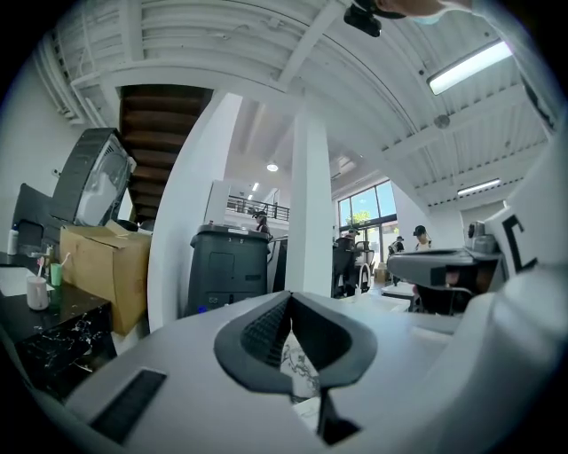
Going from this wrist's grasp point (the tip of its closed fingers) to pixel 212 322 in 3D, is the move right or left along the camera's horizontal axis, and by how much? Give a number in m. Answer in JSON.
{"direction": "left", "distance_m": 0.047}

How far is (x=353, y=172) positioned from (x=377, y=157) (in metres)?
4.744

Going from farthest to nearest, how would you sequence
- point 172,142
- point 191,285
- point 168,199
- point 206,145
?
point 172,142 → point 206,145 → point 191,285 → point 168,199

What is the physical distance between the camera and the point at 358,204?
6.827 m

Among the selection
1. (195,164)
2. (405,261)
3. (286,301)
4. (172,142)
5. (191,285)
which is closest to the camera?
(286,301)

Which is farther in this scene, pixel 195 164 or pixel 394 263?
pixel 195 164

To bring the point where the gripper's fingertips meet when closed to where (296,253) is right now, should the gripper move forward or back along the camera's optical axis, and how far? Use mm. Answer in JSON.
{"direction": "forward", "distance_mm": 700}

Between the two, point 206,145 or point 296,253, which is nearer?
point 296,253

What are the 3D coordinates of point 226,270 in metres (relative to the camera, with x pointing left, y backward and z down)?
(0.384, -0.797, 0.289)

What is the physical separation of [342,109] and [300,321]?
2012 millimetres

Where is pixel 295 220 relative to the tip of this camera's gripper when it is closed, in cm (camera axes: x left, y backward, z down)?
(-5.0, -78.7, -8.7)

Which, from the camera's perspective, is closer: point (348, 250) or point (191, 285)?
point (191, 285)

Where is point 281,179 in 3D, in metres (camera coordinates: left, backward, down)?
(0.233, -6.454, -2.287)

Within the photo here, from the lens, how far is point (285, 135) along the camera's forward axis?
4.245m

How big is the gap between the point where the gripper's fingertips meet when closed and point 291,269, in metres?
0.762

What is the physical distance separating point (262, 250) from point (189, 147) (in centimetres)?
91.4

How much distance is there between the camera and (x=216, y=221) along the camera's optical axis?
1789mm

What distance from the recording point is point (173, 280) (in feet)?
2.398

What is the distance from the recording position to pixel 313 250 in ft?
2.450

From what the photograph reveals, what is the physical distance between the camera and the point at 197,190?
1.100 metres

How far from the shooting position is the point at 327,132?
1522 mm

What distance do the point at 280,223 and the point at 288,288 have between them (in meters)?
6.061

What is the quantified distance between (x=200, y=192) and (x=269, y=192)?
552.7 cm

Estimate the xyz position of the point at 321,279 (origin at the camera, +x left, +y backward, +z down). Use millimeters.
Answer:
(-206, -737, 319)

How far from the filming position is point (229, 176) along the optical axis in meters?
5.547

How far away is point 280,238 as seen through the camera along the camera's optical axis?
1309 millimetres

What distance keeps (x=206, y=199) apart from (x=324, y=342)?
77.45 inches
